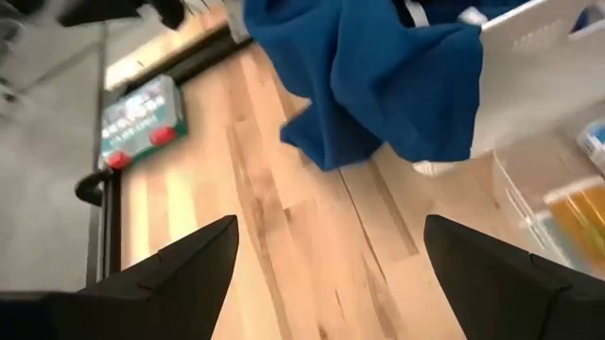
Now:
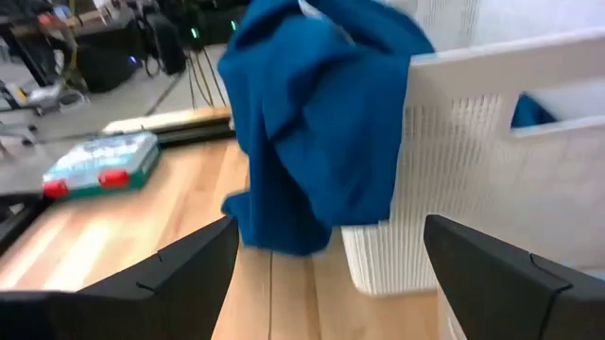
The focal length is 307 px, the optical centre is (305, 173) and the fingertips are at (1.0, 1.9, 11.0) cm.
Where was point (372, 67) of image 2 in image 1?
[450, 49]
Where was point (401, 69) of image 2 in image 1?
[476, 44]
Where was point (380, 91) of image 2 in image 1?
[459, 70]
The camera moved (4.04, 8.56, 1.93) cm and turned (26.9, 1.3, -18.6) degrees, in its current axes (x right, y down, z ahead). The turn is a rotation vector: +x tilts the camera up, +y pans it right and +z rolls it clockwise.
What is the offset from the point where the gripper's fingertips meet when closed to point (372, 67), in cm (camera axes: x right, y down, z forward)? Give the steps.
Match in image 1: (450, 49)
Lens distortion: small
With the camera's turn undone = (450, 49) rotated by (-26.9, -1.3, 18.6) degrees = (444, 246)
Disparity in y = 246 - 67 = 179 px
Pixels from centre = 246 - 173 = 73 px
Depth = (focal length × move down - pixels from centre × move ahead) / disparity = (307 × 8.56 - 73 × 1.93) / 179 = (2627.92 - 140.89) / 179 = 2487.03 / 179 = 13.9 cm
Right of the camera = (x - centre x) × depth / focal length = (372 - 305) × 13.9 / 307 = 3.0 cm
Down from the camera = (y - centre y) × depth / focal length = (67 - 173) × 13.9 / 307 = -4.8 cm
Offset = (right, down, depth) - fingertips = (3.0, -4.8, 13.9) - (1.0, 1.9, 11.0) = (2.0, -6.7, 2.9) cm
If I closed now, would that point be between the fingertips? no
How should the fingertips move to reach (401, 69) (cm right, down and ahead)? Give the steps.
Match in image 1: (476, 44)
Lens distortion: small
With the camera's turn undone = (476, 44) rotated by (-26.9, -1.3, 18.6) degrees = (468, 249)
Disparity in y = 249 - 69 = 180 px
Pixels from centre = 249 - 173 = 76 px
Depth = (focal length × move down - pixels from centre × move ahead) / disparity = (307 × 8.56 - 76 × 1.93) / 180 = (2627.92 - 146.68) / 180 = 2481.24 / 180 = 13.8 cm
Right of the camera = (x - centre x) × depth / focal length = (401 - 305) × 13.8 / 307 = 4.3 cm
Down from the camera = (y - centre y) × depth / focal length = (69 - 173) × 13.8 / 307 = -4.7 cm
Offset = (right, down, depth) - fingertips = (4.3, -4.7, 13.8) - (1.0, 1.9, 11.0) = (3.3, -6.6, 2.8) cm
If I closed now, would that point be between the fingertips? no
